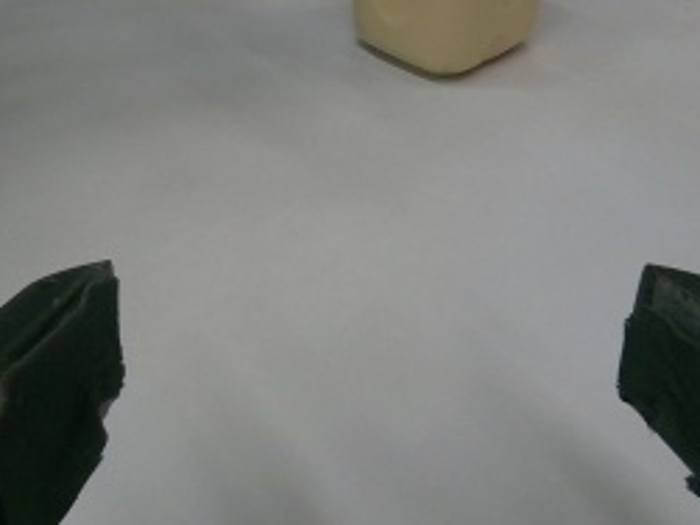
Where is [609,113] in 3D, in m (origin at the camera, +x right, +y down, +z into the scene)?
(0.124, -0.072, 0.299)

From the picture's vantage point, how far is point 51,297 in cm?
7.7

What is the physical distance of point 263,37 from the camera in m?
0.363

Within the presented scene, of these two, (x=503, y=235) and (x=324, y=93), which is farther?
(x=324, y=93)

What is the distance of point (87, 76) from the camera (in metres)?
0.333

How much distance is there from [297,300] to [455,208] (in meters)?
0.079

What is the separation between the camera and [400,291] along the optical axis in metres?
0.217

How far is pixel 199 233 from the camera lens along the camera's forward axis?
9.45 inches

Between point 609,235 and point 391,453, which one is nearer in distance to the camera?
point 391,453

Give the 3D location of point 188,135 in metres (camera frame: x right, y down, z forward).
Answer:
(-0.079, -0.062, 0.290)

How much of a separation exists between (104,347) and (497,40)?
29.0 cm

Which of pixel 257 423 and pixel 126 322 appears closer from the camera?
pixel 257 423

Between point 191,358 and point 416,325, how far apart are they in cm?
7.6

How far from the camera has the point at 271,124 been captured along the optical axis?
0.969 ft

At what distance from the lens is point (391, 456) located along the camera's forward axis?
17.3cm

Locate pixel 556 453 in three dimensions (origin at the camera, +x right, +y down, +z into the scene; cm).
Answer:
(5.8, 5.4, 17.4)

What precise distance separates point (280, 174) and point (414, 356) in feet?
0.360

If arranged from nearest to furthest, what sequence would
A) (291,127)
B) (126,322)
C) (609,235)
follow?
(126,322) → (609,235) → (291,127)

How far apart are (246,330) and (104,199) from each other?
0.101 meters

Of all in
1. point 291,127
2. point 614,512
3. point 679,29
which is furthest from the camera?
point 679,29

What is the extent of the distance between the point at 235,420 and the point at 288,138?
15.0cm

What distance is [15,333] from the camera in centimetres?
6.8

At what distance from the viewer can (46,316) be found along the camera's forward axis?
72 mm
